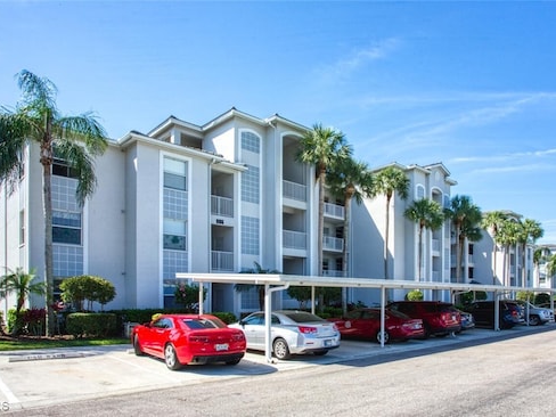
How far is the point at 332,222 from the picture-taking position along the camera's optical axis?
3695 cm

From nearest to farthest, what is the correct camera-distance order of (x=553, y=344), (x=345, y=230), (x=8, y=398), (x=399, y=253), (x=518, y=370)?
(x=8, y=398) < (x=518, y=370) < (x=553, y=344) < (x=345, y=230) < (x=399, y=253)

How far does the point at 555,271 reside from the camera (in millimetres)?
74231

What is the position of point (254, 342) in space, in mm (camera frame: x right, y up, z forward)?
(-720, -4192, 15087)

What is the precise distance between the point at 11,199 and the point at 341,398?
21.2 meters

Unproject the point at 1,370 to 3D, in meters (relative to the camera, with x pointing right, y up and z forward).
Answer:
(-6.78, -3.99, 12.20)

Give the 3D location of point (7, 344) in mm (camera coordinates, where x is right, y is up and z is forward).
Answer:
(-9220, -4651, 16926)

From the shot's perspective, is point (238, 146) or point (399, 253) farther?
point (399, 253)

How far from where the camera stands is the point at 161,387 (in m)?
10.2

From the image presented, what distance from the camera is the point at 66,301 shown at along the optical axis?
19090mm

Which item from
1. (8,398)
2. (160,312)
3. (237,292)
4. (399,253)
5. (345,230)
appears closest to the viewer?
(8,398)

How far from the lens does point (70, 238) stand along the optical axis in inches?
850

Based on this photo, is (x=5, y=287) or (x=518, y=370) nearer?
(x=518, y=370)

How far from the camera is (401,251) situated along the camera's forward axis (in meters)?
39.4

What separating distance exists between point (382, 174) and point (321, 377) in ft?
88.0

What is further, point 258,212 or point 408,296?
point 408,296

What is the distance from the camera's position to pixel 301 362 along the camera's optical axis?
13500 mm

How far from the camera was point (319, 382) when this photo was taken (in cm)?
1048

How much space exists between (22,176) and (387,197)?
2445cm

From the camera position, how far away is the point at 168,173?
2396 cm

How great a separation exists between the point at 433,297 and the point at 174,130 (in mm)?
26293

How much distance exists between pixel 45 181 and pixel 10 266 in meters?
7.37

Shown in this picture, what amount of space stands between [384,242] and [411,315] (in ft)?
58.1
